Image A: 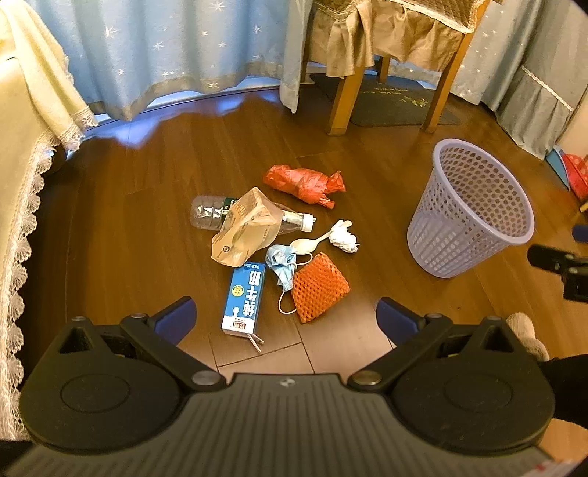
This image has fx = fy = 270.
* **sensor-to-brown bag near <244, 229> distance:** 0.409 m
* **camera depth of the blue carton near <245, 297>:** 0.418 m
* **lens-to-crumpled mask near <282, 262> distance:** 0.448 m
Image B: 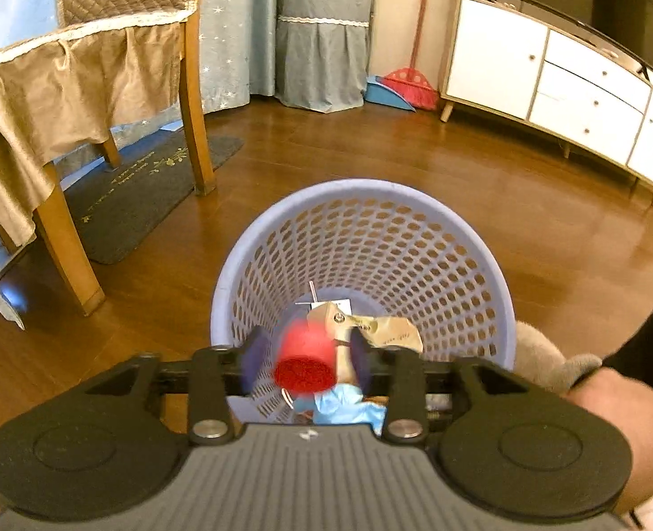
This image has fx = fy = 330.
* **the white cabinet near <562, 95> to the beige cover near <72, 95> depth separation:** 0.752 m
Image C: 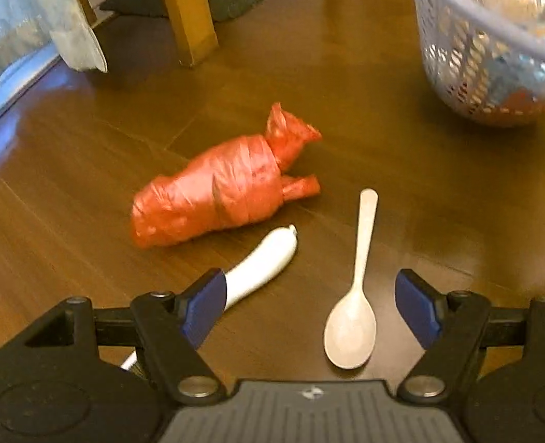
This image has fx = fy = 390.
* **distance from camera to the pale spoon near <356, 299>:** 0.270 m
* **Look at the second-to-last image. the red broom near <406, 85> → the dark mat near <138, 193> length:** 1.229 m
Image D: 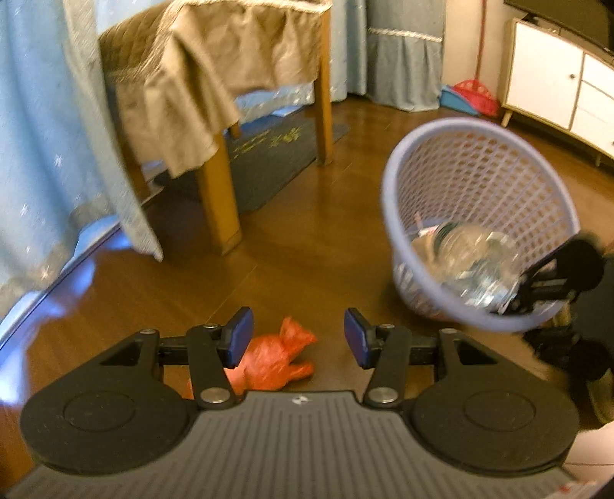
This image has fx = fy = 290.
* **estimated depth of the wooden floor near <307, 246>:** 0.524 m
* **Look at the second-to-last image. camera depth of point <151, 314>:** 0.093 m
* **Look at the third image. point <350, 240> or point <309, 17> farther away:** point <309, 17>
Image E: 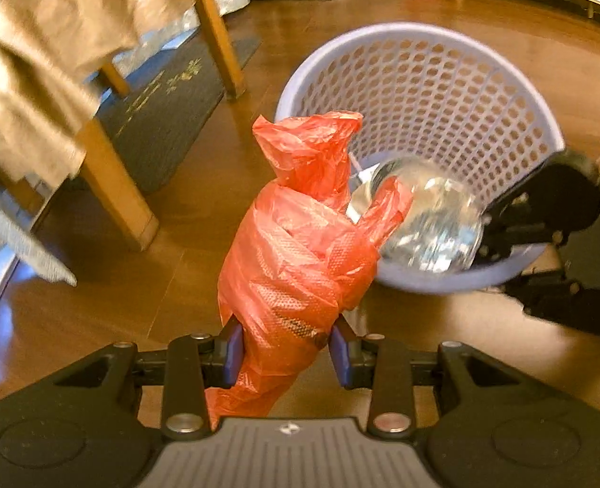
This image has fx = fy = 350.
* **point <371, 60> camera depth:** 0.300 m
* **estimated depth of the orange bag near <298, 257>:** 0.135 m
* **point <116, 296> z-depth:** 0.466 m
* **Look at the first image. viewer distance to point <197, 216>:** 0.487 m
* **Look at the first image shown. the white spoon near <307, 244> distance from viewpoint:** 0.517 m
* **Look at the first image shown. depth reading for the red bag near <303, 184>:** 0.545 m
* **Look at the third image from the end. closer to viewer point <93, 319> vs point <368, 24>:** point <93, 319>
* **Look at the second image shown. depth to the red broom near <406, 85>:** 1.355 m
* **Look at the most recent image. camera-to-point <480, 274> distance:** 0.221 m
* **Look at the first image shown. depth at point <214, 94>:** 0.809 m
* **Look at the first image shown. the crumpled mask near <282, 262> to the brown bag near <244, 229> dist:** 0.085 m
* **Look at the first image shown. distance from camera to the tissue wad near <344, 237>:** 0.513 m
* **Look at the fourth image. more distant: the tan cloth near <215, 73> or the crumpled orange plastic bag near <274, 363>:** the crumpled orange plastic bag
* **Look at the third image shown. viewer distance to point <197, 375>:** 0.069 m
